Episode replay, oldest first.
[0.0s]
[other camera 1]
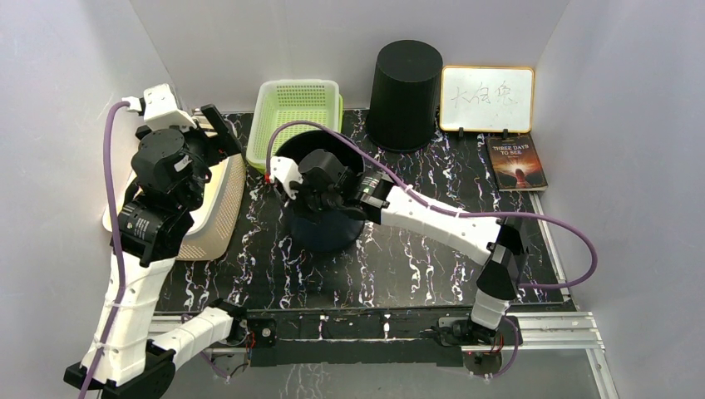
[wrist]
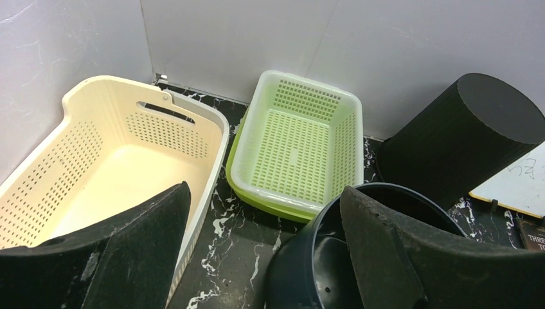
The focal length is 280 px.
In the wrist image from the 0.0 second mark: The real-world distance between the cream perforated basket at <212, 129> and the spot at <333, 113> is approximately 373 mm.
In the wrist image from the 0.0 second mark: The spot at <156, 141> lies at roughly 593 mm from the camera.
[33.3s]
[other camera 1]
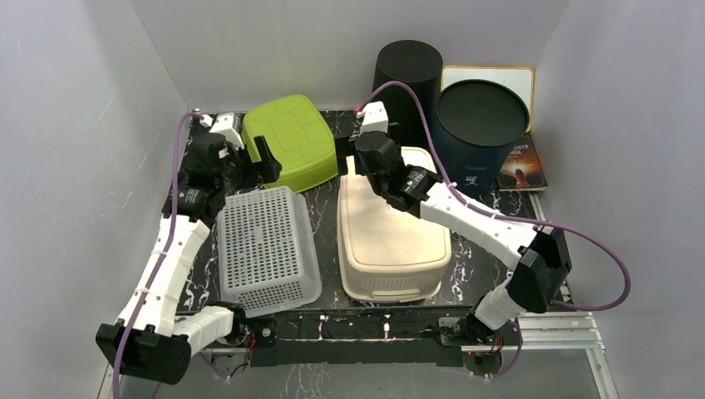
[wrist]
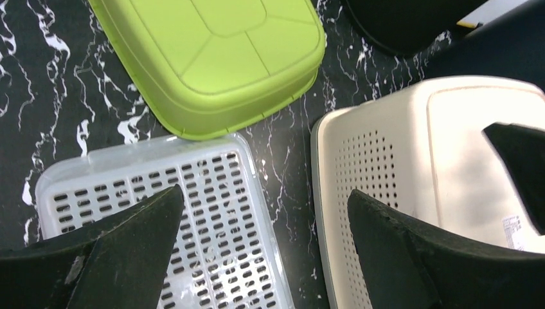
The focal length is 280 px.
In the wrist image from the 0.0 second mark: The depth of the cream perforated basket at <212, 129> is 500 mm.
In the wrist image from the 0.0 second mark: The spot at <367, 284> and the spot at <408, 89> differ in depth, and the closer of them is the spot at <367, 284>.
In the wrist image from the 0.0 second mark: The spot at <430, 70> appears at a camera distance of 637 mm.
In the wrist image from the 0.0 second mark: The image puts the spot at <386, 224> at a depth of 92 mm.
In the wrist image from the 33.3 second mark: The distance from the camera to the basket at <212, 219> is 285 mm.
